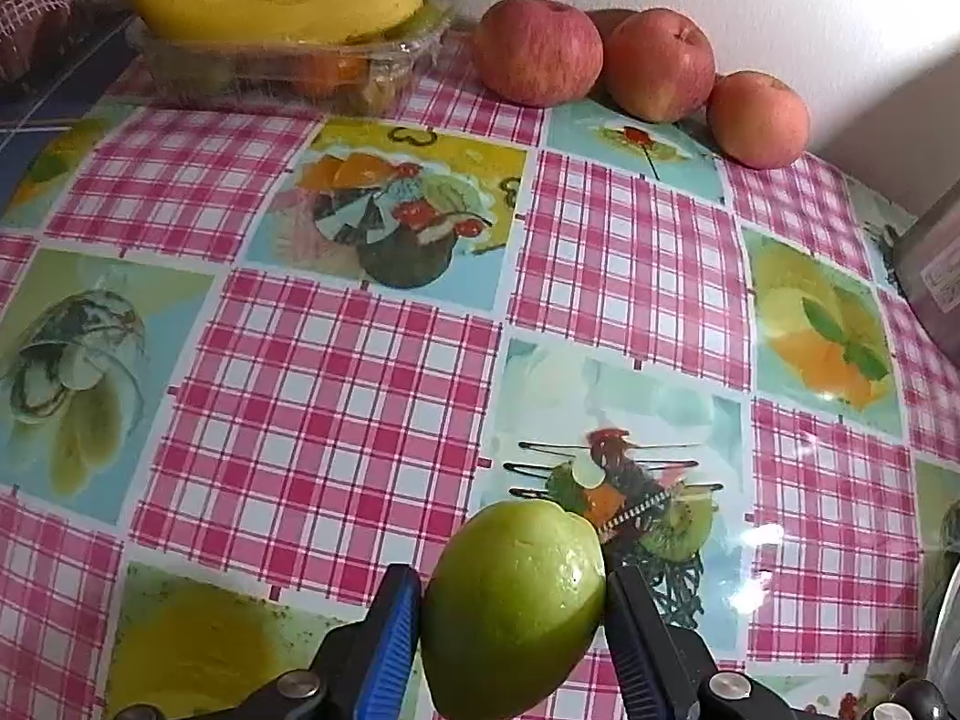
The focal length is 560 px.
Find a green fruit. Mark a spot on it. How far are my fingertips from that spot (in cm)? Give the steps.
Where the fingertips would meet: at (505, 576), depth ≈ 13.1 cm
Green fruit: at (511, 615), depth ≈ 10.1 cm
Forward = object depth - fingertip depth = 10.1 - 13.1 = -3.0 cm
Right of the fingertips ≈ 0.1 cm
Down from the fingertips ≈ 0.0 cm
Straight-line distance = √(forward² + right² + down²) = √((-3.0)² + 0.1² + 0.0²) = 3.0 cm
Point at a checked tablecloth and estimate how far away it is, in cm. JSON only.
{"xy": [333, 372], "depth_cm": 21.3}
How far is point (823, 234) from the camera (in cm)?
32.4
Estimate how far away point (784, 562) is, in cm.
22.5
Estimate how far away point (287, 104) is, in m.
0.262
